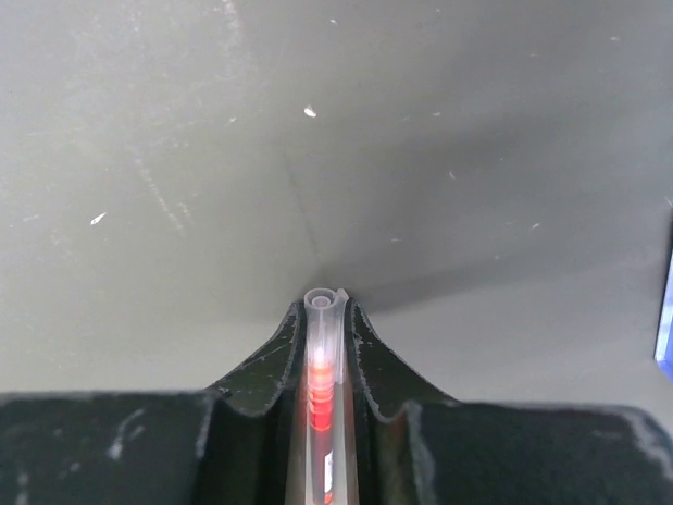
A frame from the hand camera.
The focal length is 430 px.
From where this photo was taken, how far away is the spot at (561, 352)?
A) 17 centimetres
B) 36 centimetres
A
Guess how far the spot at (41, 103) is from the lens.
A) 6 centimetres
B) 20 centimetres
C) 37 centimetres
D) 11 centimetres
D
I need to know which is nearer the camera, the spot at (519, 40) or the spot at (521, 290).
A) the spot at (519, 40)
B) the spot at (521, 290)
A
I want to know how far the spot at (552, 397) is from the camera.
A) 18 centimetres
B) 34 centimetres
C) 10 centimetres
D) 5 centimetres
A
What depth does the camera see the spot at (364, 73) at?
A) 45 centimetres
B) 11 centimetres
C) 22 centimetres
B
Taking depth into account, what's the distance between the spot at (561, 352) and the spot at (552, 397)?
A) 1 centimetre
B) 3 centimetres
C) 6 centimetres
B
